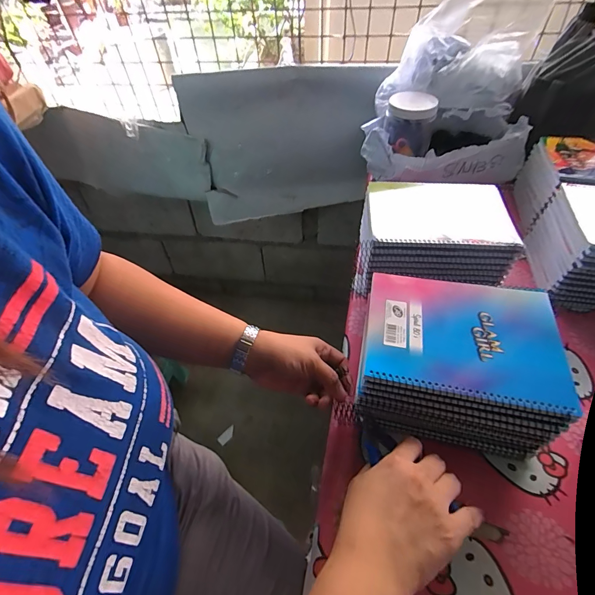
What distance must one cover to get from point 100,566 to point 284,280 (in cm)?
121.2

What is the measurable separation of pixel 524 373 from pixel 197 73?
98.5cm

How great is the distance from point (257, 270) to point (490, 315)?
1052mm

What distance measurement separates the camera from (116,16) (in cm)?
86.5

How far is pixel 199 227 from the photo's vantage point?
1260 millimetres

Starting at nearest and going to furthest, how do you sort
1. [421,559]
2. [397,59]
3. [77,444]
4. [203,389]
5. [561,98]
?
[77,444] → [421,559] → [561,98] → [397,59] → [203,389]

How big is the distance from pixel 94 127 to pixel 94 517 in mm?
1173

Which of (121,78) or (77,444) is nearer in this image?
(77,444)

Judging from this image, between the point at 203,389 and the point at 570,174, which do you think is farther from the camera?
the point at 203,389

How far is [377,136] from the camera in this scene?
0.711m

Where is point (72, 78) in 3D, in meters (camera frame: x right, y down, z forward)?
(-0.657, -0.638, 0.979)

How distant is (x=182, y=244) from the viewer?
131.7 cm

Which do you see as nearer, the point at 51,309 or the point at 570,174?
the point at 51,309

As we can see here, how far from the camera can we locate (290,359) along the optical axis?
1.274ft

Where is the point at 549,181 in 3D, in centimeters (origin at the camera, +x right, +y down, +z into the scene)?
(42.7, -19.8, 58.5)

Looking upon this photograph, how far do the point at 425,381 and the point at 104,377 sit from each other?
0.282 metres

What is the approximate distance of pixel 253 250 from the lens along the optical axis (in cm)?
131.6

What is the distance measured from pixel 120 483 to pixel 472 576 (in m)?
0.344

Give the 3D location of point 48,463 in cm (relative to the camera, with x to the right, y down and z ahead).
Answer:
(-12.6, 8.4, 17.4)

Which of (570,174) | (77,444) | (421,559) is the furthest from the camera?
(570,174)

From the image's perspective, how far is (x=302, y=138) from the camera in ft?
3.128

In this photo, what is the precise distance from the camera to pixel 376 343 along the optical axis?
1.220ft

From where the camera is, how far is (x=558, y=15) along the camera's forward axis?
739 mm
